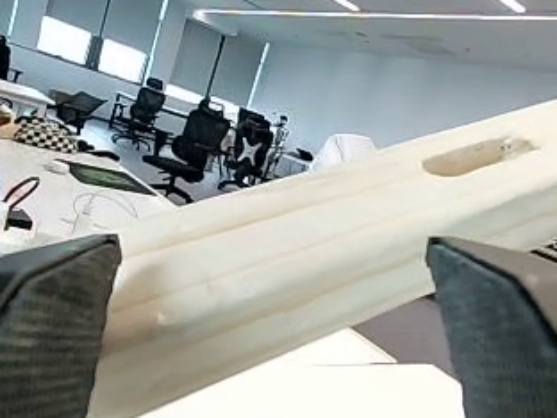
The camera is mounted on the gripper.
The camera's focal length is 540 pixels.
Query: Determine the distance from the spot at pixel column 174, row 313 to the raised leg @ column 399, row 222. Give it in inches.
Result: About 2.0 inches.
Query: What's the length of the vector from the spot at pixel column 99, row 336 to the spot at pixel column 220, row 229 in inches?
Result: About 1.5 inches.
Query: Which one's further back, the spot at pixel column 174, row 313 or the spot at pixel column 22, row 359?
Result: The spot at pixel column 174, row 313.
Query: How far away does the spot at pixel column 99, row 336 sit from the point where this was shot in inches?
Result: About 3.5 inches.
